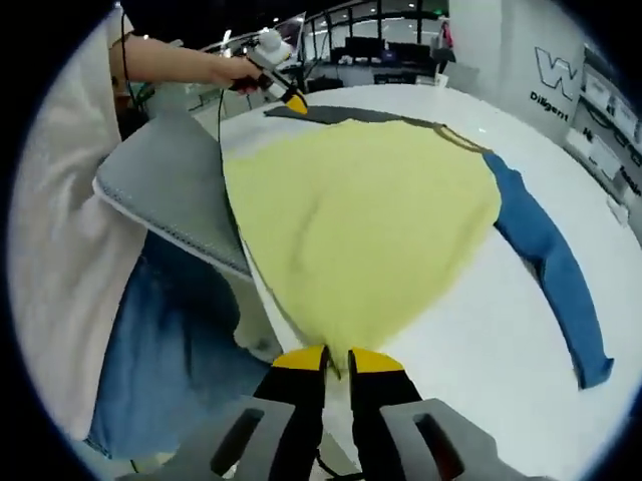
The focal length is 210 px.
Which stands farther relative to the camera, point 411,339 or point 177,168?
point 177,168

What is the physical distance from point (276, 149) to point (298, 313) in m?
0.29

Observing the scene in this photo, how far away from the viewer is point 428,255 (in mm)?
179

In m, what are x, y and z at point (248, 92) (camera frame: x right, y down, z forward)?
(-0.182, -0.339, 0.335)

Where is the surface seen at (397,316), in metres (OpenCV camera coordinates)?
(0.049, 0.049, 0.150)

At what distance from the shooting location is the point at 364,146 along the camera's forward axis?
0.31 metres

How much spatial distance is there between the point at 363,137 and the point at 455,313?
0.31 m

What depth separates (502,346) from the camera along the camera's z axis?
0.391 ft

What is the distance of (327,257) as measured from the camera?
0.19m

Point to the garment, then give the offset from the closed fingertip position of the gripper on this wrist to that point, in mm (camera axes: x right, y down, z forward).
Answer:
(361,225), offset (17, -80, 79)

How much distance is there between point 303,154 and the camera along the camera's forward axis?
30.7cm

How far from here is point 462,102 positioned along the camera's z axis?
1.865 ft

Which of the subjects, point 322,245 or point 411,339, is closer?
point 411,339

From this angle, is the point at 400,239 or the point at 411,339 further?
the point at 400,239

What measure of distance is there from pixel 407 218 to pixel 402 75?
2548mm

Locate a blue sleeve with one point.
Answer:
(552, 261)

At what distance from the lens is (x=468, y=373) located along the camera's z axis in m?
0.11

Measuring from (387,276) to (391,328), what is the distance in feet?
0.15

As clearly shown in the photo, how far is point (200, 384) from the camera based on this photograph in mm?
174
